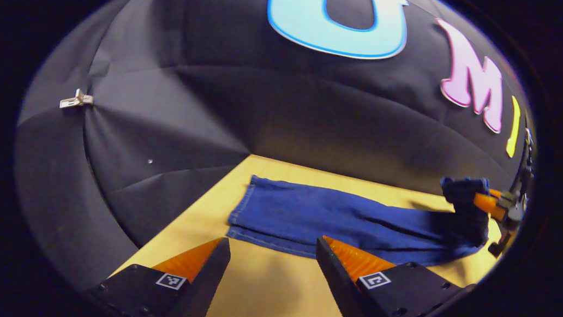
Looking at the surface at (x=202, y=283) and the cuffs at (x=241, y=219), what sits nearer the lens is the surface at (x=202, y=283).
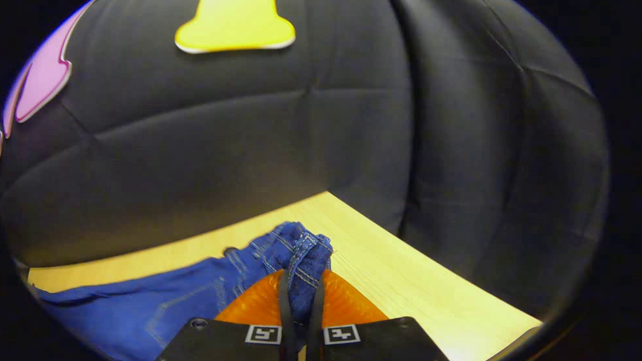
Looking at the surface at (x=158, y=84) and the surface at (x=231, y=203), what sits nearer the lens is the surface at (x=158, y=84).
